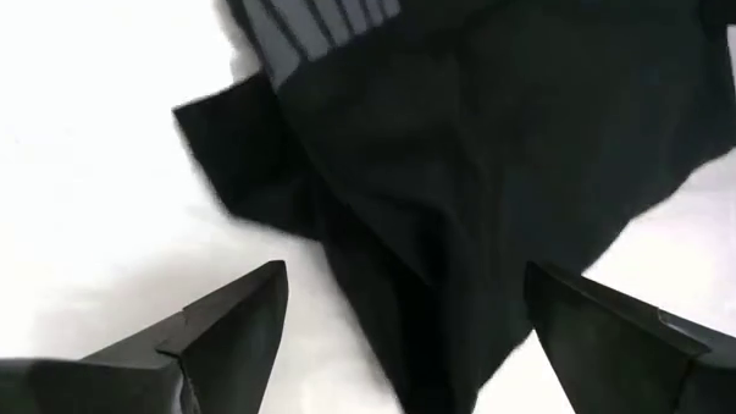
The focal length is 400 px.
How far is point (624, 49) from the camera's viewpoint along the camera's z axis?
0.20 meters

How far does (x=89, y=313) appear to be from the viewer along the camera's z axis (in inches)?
4.44

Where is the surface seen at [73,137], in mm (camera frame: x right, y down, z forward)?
(-85, -20, 113)

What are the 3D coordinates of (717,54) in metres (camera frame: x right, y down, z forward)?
(0.197, -0.086, 0.221)

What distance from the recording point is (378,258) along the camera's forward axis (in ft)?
0.48

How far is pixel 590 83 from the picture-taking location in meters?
0.19

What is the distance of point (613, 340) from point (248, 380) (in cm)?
7.1

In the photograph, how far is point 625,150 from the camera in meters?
0.20

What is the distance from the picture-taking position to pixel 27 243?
4.21 inches

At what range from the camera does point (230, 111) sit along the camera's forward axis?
0.13m

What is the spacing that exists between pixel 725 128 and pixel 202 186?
28.0 cm

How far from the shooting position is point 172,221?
0.403ft

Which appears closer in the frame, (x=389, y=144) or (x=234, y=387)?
(x=234, y=387)

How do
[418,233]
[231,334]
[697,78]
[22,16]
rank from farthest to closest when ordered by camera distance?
[697,78]
[418,233]
[22,16]
[231,334]

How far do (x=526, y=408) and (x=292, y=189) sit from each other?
14.4 centimetres

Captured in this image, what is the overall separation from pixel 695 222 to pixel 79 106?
0.949 feet

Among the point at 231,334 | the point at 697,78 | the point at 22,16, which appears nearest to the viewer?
the point at 231,334

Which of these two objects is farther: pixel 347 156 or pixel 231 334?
pixel 347 156

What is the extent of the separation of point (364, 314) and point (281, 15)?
0.11 m

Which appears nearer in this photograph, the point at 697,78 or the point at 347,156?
the point at 347,156

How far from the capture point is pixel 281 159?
13.5 cm

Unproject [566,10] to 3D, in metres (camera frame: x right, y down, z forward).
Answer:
(0.094, -0.093, 0.186)
